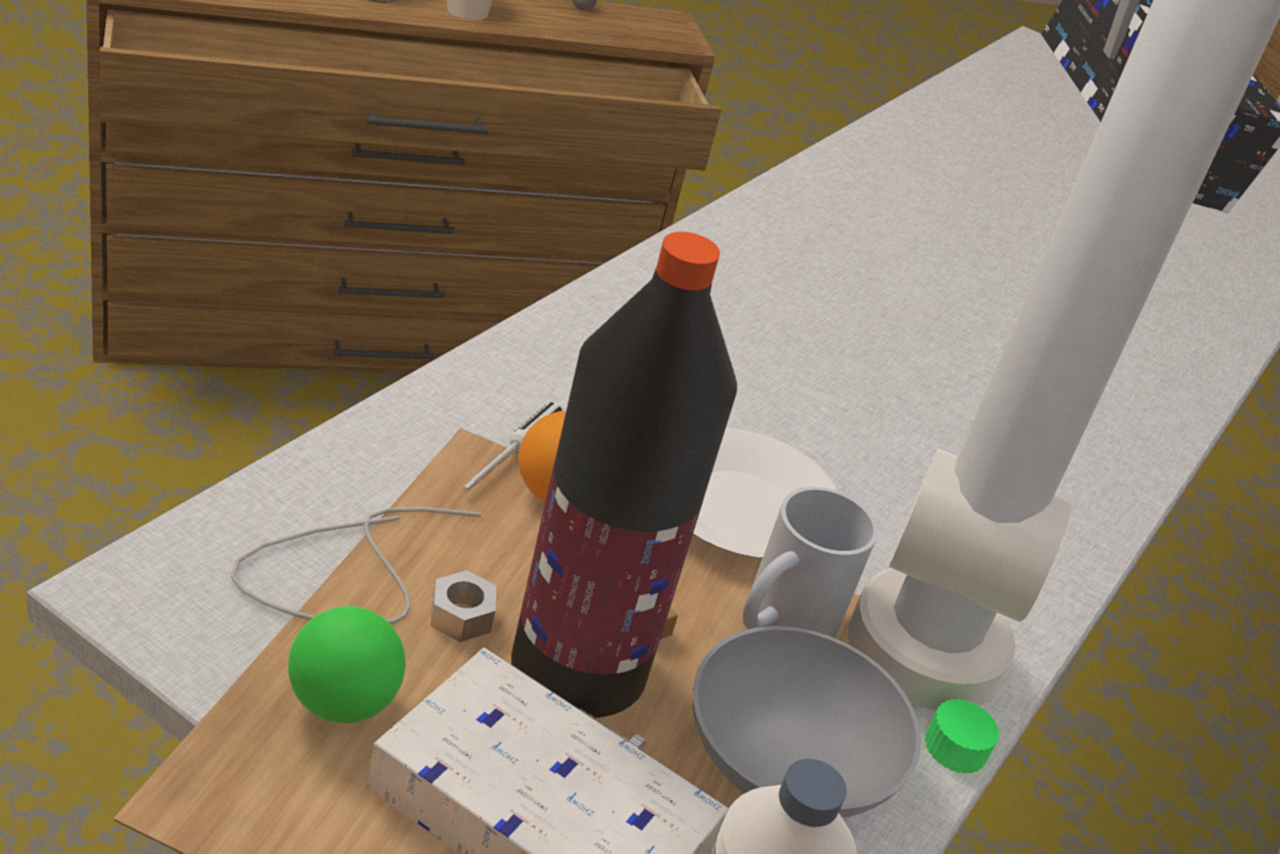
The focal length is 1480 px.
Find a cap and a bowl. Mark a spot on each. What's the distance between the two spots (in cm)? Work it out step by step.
Cap: pixel (961, 736), depth ≈ 92.5 cm
Bowl: pixel (804, 713), depth ≈ 93.5 cm
Difference in the image plane ≈ 9.8 cm
Depth difference = 93.5 − 92.5 = 1.0 cm
Straight-line distance = √(difference in the image plane² + depth difference²) = √(9.8² + 1.0²) = 9.9 cm
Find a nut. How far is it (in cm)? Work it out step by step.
Position in the image: (459, 617)
Edge pixels: (432, 602), (495, 609)
Apparent size = √((495 − 432)² + (609 − 602)²) = 63 px
Physical size ≈ 4.0 cm
Distance = focal length × physical size / apparent size = 1480 × 4.0 / 63 = 94.0 cm
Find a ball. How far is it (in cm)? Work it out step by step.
Position in the image: (346, 664)
Edge pixels: (288, 664), (405, 664)
Apparent size = 405 − 288 = 117 px
Physical size ≈ 6.5 cm
Distance = focal length × physical size / apparent size = 1480 × 6.5 / 117 = 82.2 cm
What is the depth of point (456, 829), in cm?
79.5
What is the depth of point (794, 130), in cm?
358.2
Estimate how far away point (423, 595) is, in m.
0.952
